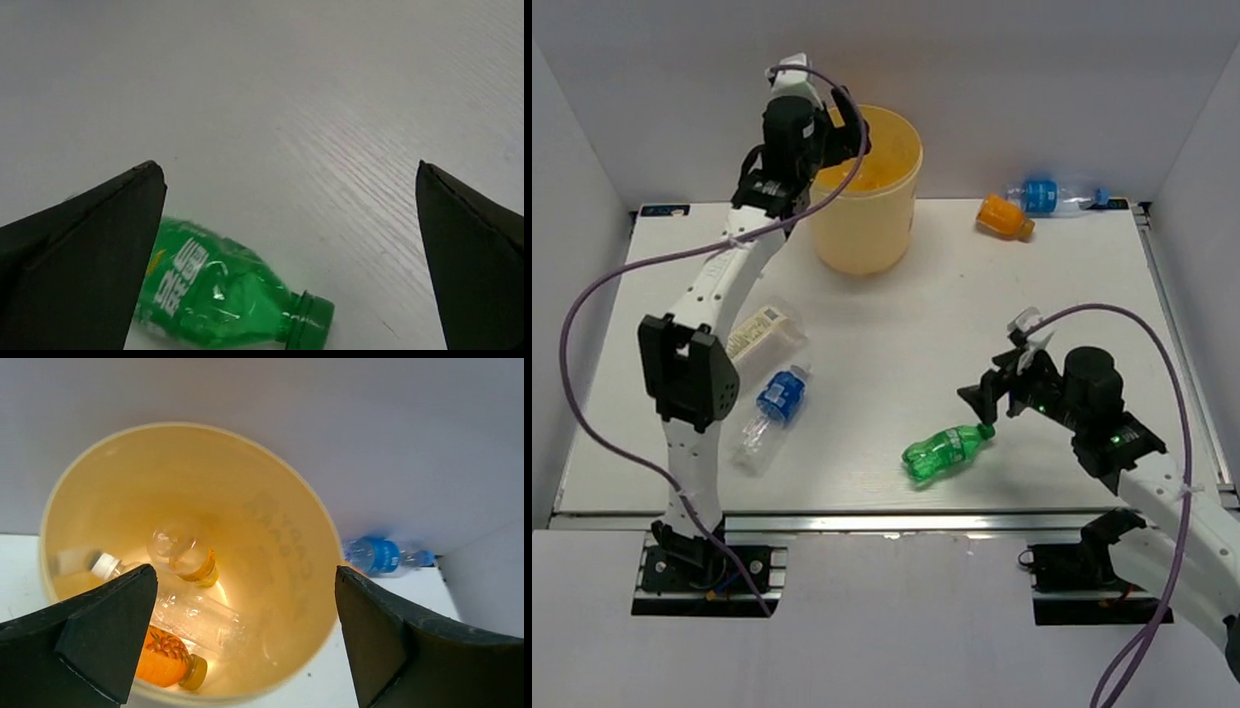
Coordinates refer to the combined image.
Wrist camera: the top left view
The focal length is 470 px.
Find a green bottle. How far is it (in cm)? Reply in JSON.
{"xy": [212, 300], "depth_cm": 23.2}
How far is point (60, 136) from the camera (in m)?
0.330
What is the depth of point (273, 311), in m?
0.242
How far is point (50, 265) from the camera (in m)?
0.084
